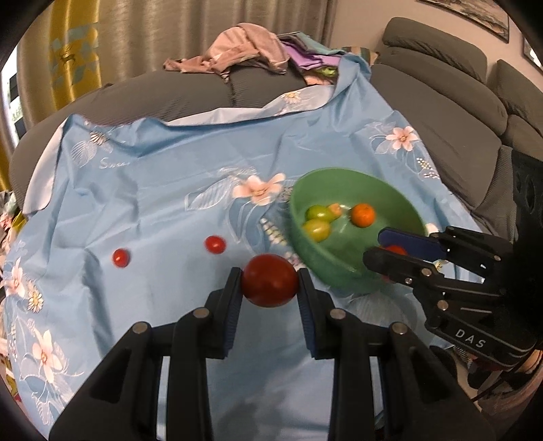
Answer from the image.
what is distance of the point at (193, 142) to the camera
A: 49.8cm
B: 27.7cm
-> A
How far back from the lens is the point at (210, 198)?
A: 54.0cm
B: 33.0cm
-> B
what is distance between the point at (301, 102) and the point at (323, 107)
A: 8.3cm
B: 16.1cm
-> A
